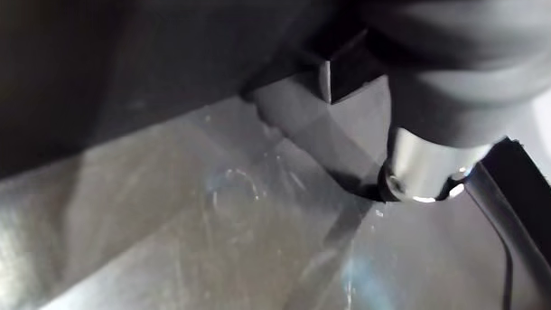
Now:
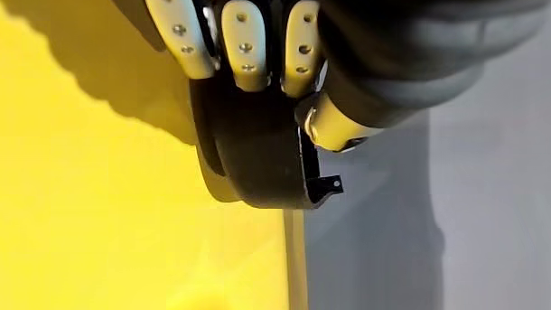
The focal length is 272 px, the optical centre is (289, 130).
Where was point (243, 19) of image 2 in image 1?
moved
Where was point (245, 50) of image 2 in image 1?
moved
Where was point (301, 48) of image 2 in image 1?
moved
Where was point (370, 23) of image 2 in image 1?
on the gripper
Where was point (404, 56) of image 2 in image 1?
on the gripper
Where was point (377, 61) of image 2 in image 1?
on the gripper
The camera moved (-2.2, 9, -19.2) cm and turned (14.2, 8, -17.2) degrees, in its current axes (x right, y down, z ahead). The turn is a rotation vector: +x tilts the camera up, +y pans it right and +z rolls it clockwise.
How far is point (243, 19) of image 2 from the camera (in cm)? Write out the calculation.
Match in image 1: it moved, so can't triangulate
Depth: about 10.2 cm
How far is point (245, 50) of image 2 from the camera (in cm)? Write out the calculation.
Match in image 1: it moved, so can't triangulate
Depth: about 11.3 cm
